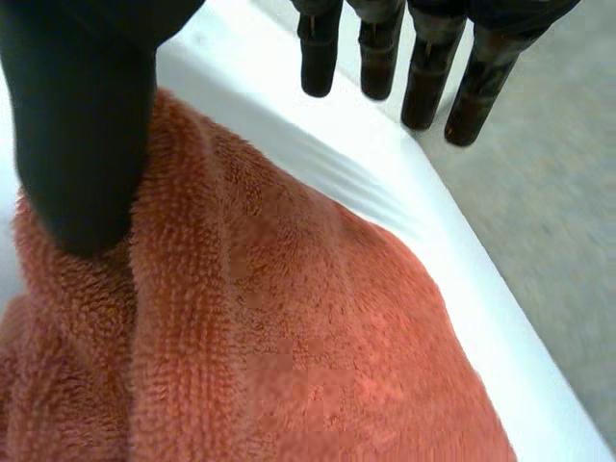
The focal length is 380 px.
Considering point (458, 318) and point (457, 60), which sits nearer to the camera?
point (458, 318)

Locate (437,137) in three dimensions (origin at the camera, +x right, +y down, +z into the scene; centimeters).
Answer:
(29.4, -20.1, 83.9)

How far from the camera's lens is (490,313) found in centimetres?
47.3

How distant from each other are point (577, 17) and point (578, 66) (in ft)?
0.348

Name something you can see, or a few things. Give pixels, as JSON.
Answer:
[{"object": "towel", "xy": [319, 356]}]

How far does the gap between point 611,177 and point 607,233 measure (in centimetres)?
9.0

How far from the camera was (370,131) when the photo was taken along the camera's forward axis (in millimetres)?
599

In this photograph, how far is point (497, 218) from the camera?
0.688m

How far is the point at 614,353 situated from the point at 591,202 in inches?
8.84

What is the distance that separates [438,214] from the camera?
1.950ft

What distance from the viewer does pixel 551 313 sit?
58.2 cm

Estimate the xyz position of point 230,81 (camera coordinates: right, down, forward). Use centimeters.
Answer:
(-6.9, -13.7, 35.2)

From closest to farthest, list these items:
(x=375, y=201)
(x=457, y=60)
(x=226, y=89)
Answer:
(x=226, y=89) < (x=375, y=201) < (x=457, y=60)

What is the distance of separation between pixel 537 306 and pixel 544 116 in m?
0.341

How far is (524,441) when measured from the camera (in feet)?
1.053

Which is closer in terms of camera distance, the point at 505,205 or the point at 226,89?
the point at 226,89

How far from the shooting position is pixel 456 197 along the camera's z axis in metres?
0.760

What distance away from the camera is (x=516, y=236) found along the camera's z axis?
655mm
